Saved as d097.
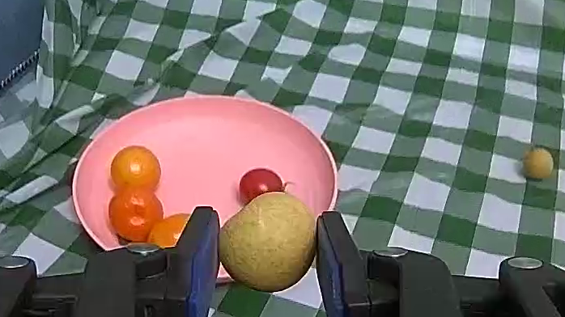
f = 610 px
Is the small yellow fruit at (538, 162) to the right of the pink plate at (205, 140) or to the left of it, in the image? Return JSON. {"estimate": "right"}
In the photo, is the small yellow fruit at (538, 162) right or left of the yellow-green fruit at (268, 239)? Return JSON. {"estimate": "right"}
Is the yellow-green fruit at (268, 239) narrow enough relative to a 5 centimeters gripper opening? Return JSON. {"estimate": true}
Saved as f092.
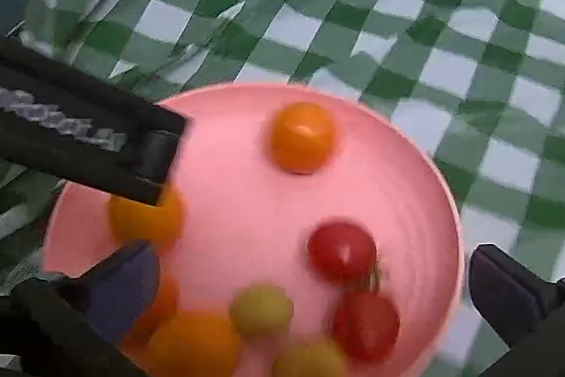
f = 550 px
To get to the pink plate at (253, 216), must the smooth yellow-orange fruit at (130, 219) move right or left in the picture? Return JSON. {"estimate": "right"}
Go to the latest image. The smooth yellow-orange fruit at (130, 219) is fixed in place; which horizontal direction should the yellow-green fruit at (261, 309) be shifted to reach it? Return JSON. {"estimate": "left"}
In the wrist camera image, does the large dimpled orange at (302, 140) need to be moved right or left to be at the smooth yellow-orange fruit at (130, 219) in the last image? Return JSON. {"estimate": "left"}
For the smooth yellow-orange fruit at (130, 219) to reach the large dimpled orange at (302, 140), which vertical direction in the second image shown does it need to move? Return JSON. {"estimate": "up"}
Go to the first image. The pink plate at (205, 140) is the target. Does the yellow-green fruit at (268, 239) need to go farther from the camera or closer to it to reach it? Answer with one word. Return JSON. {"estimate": "farther"}
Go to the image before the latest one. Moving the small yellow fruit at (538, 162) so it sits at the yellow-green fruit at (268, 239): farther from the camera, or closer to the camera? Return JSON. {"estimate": "closer"}
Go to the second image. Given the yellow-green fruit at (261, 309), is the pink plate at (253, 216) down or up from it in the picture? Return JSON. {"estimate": "up"}
